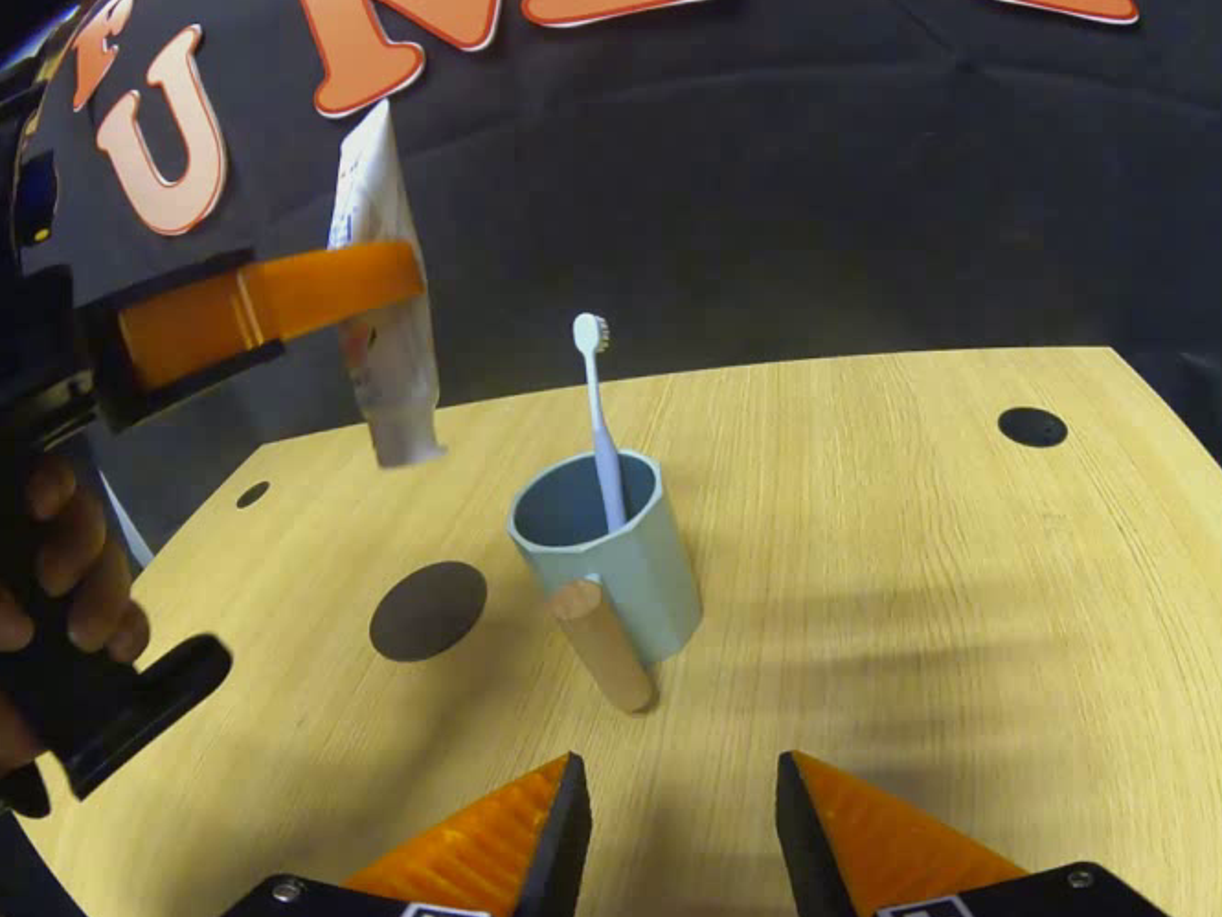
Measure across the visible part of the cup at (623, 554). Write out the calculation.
Actual span: about 6.8 cm
Edges: (544, 595), (677, 528)
Span in pixels = sqrt((677 - 544)^2 + (595 - 528)^2) = 149 px
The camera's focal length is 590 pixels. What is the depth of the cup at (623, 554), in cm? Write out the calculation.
Depth = focal length * actual span / span in pixels = 590 * 6.8 / 149 = 26.9 cm
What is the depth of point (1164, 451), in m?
0.295
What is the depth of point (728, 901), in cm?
18.1
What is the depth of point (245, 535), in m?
0.528
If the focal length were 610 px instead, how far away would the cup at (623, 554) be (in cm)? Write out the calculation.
Depth = focal length * actual span / span in pixels = 610 * 6.8 / 149 = 27.8 cm
